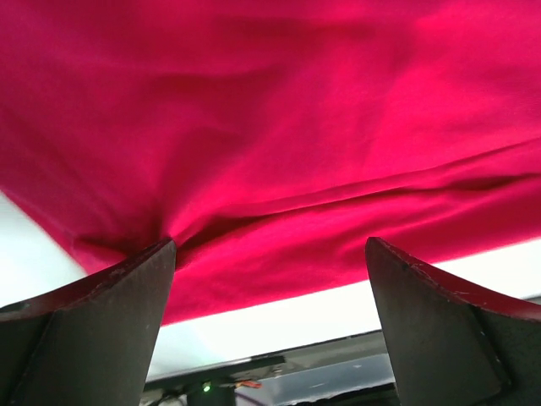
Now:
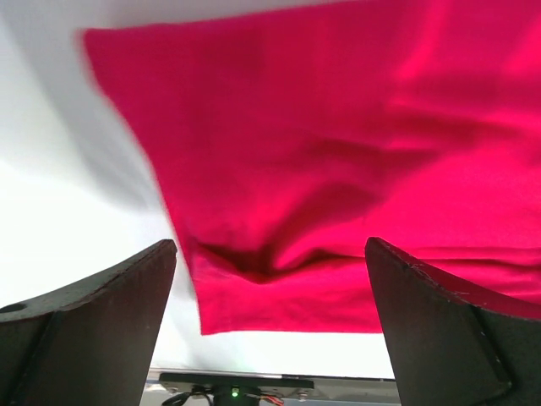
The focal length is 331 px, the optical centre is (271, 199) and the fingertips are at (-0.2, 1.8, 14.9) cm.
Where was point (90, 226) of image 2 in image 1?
out of view
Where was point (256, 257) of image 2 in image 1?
[145, 240]
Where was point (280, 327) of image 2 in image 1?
[209, 311]
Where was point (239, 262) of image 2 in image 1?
[128, 250]
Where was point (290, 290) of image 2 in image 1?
[207, 268]
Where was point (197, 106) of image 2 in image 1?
out of view
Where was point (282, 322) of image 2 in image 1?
[210, 305]
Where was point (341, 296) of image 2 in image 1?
[261, 263]
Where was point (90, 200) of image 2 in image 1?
out of view
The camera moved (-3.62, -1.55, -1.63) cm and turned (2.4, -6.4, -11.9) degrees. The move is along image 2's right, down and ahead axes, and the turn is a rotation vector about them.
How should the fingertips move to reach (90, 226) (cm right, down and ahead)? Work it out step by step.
Match in image 1: out of view, so can't triangulate
Depth by eye ≈ 17.4 cm
Right of the camera = (x - centre x) × depth / focal length = (90 - 271) × 17.4 / 331 = -9.5 cm
Down from the camera = (y - centre y) × depth / focal length = (226 - 199) × 17.4 / 331 = 1.4 cm
From the fingertips = (right, down, depth) - fingertips = (-9.5, 1.4, 17.4) - (-0.2, 1.8, 14.9) = (-9.3, -0.4, 2.5) cm
Is that point where the fingertips would close? no
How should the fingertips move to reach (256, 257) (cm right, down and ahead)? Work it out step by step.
Match in image 1: (145, 240)
Lens distortion: small
With the camera's turn undone = (145, 240) rotated by (-2.4, 6.4, 11.9) degrees = (178, 230)
Parallax in x = 178 - 256 = -78 px
Pixels from centre = 178 - 271 = -93 px
Depth = (focal length × move right - pixels from centre × move ahead) / parallax = (331 × (-3.62) - (-93) × (-1.63)) / (-78) = (-1198.22 - 151.59) / (-78) = -1349.81 / (-78) = 17.3 cm
Right of the camera = (x - centre x) × depth / focal length = (256 - 271) × 17.3 / 331 = -0.8 cm
Down from the camera = (y - centre y) × depth / focal length = (257 - 199) × 17.3 / 331 = 3.0 cm
From the fingertips = (right, down, depth) - fingertips = (-0.8, 3.0, 17.3) - (-0.2, 1.8, 14.9) = (-0.6, 1.2, 2.4) cm
Is that point where the fingertips would close? no
